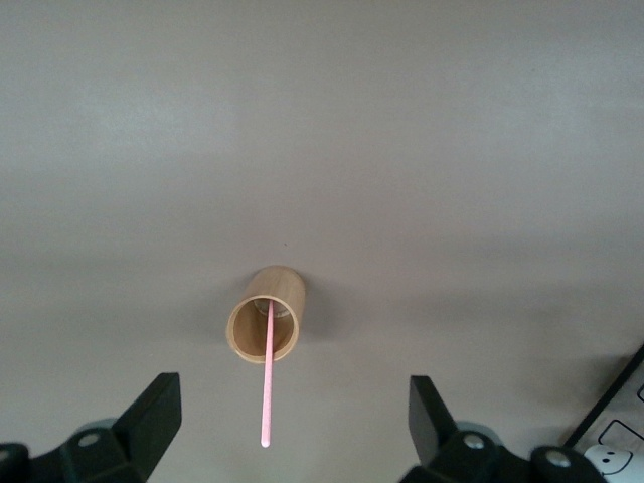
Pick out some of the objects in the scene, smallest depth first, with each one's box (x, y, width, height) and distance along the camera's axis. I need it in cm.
- pink stick: [261, 300, 13, 148], 39.4 cm
- wooden cup: [226, 266, 80, 97], 48.1 cm

